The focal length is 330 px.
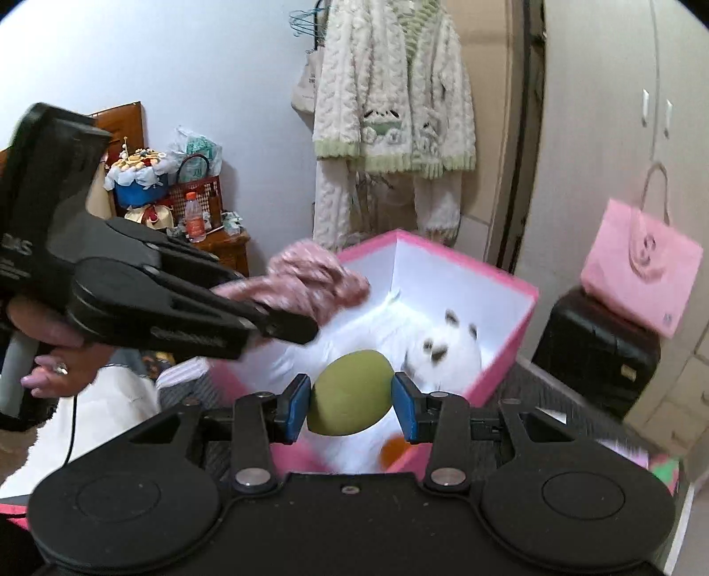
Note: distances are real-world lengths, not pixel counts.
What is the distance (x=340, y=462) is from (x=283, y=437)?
0.20 meters

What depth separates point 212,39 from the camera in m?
0.92

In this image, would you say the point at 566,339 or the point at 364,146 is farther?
the point at 364,146

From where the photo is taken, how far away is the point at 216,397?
333mm

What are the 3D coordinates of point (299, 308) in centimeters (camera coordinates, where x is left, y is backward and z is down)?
(2.9, -18.9, 0.0)

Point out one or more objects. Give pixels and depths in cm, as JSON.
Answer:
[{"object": "black suitcase", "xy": [594, 351], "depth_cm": 67.1}, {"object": "pale wall", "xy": [178, 66], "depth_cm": 91.3}]

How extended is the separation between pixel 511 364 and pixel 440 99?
3.018 feet

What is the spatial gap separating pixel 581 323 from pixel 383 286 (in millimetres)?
602

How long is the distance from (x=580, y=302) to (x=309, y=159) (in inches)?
50.87

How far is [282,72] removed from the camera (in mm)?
1158

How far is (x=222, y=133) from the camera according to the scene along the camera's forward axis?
1.18 m

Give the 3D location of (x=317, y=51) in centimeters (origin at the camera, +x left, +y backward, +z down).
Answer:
(12.5, -101.0, -101.4)

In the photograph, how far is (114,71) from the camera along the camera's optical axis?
768 millimetres

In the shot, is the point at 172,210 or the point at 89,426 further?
the point at 172,210

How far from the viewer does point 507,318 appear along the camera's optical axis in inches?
13.99

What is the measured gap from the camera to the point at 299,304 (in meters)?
0.19

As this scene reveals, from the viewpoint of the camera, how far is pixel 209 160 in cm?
110.9

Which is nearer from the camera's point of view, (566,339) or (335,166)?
(566,339)
